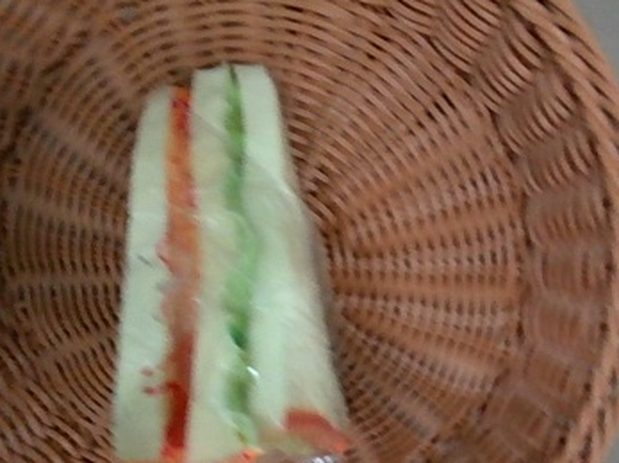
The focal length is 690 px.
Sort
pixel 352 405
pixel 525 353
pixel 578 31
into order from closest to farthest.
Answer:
pixel 578 31 < pixel 525 353 < pixel 352 405

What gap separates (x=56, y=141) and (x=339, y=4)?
122 mm

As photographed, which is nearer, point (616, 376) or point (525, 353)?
point (616, 376)

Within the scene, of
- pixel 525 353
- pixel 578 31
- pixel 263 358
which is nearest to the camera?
pixel 263 358

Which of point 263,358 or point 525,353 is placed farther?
point 525,353

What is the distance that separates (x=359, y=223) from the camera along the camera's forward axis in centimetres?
27.5

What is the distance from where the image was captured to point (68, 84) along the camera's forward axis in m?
0.287

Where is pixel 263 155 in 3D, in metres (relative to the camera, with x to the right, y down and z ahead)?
(-0.014, -0.024, 0.230)

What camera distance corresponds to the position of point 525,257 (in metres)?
0.263

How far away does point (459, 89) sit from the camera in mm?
268

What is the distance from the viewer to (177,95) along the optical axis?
0.253 metres

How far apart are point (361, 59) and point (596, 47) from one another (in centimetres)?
8.8

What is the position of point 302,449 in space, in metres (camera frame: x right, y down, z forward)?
(-0.002, 0.063, 0.197)

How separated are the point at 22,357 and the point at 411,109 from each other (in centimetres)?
18.5

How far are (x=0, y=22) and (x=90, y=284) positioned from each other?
0.099 meters

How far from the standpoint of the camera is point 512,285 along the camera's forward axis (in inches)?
10.45

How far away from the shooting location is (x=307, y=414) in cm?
19.6

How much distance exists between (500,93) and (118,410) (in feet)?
0.558

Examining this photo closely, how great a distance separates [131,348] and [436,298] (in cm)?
12.0

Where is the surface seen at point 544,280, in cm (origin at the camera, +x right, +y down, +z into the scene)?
(9.0, 1.8, 25.5)

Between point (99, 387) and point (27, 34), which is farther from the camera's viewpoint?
point (99, 387)

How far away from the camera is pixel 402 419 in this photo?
27.9cm

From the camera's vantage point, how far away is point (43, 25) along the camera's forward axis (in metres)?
0.277
